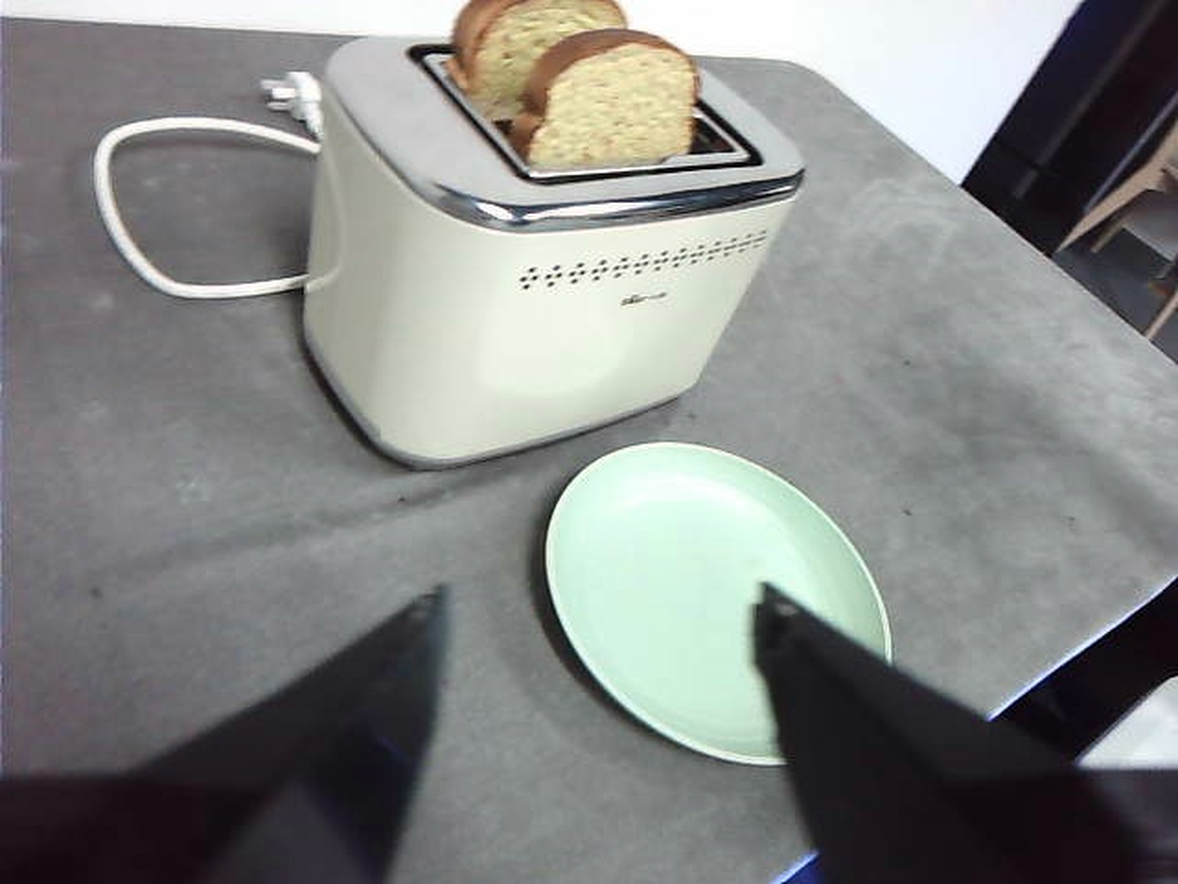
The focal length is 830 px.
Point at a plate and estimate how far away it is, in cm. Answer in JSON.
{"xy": [711, 592], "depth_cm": 47.3}
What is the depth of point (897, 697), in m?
0.093
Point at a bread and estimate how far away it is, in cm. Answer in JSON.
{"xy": [617, 102], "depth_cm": 40.1}
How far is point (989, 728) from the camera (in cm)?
8.6
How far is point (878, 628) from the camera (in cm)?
47.1
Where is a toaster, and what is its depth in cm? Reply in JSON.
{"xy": [532, 277], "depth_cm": 38.0}
